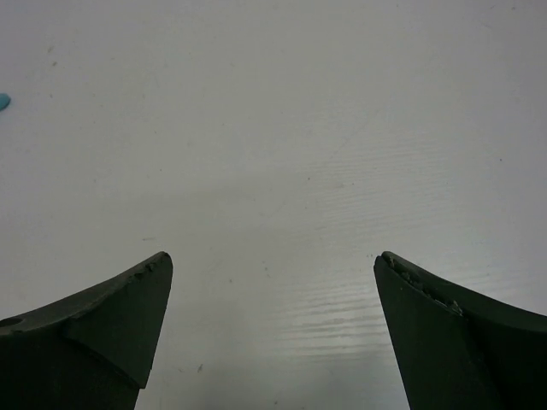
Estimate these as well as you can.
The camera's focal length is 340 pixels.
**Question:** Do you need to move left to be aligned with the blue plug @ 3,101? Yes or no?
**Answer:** Yes

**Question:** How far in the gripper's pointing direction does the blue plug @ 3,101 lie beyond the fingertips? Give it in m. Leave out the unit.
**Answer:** 0.232

